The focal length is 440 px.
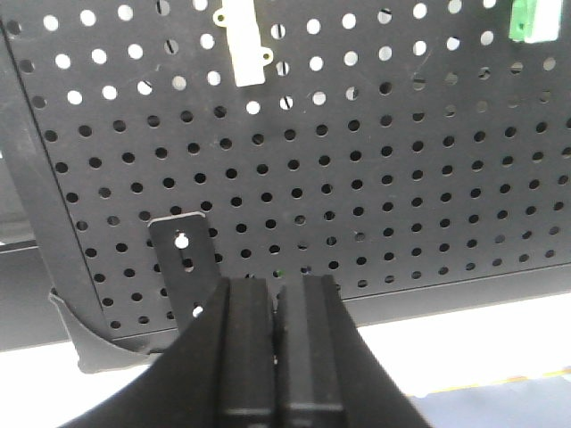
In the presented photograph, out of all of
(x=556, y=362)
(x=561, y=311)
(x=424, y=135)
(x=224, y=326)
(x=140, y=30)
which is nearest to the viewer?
(x=224, y=326)

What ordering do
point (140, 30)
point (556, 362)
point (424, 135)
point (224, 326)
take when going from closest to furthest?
1. point (224, 326)
2. point (140, 30)
3. point (424, 135)
4. point (556, 362)

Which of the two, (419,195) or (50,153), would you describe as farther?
(419,195)

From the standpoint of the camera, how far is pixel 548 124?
22.7 centimetres

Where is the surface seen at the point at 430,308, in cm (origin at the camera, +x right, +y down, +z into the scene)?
(9.4, 7.0, 26.8)

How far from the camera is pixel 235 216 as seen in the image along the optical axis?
23.1 cm

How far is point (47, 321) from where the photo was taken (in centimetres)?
28.1

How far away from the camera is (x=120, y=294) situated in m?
0.24

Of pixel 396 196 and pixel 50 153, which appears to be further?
pixel 396 196

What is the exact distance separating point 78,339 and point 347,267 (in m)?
0.16

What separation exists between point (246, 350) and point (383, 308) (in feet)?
0.65

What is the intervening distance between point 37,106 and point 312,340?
0.18 metres

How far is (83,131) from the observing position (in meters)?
0.21

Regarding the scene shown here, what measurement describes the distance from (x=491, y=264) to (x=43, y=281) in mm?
268

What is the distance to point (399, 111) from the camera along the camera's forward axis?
214 mm

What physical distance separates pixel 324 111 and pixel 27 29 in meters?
0.13

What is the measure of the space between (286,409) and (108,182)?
175 millimetres

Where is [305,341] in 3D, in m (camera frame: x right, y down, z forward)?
(0.005, 0.028, 0.083)

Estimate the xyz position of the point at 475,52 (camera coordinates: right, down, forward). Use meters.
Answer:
(0.092, -0.066, 0.206)

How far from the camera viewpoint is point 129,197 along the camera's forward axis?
0.22 metres

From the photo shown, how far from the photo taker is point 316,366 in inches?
2.98

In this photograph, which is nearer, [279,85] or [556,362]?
[279,85]

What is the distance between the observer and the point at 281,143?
8.50 inches
